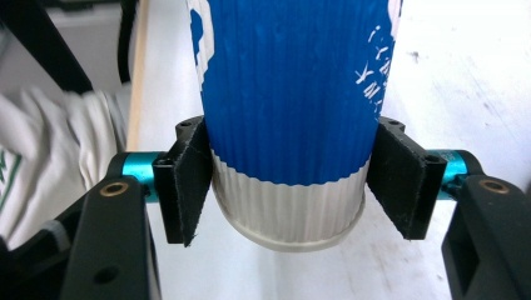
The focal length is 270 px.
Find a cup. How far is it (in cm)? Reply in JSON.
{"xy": [293, 56], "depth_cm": 6.4}
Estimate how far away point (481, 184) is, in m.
0.071
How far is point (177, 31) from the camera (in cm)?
28.4
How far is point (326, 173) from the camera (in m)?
0.082
